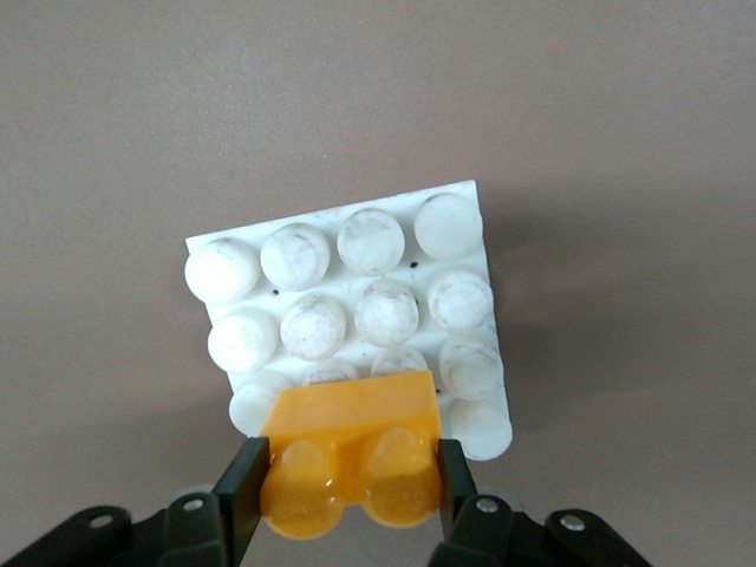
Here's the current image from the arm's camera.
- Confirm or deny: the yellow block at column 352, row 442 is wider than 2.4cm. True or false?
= true
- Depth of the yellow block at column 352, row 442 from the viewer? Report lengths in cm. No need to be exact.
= 15
